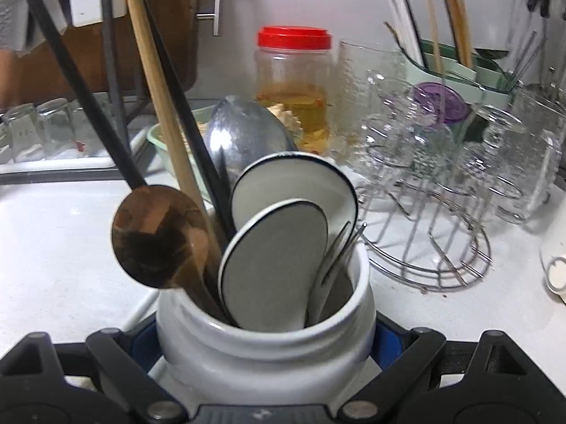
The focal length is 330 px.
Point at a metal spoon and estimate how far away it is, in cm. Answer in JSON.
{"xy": [159, 233], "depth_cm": 8.3}
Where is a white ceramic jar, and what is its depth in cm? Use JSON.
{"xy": [229, 364], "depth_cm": 8.1}
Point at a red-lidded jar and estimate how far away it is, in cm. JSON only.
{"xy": [291, 56], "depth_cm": 34.2}
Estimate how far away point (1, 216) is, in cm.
32.2
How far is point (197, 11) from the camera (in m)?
0.34
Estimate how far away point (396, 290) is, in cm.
25.7
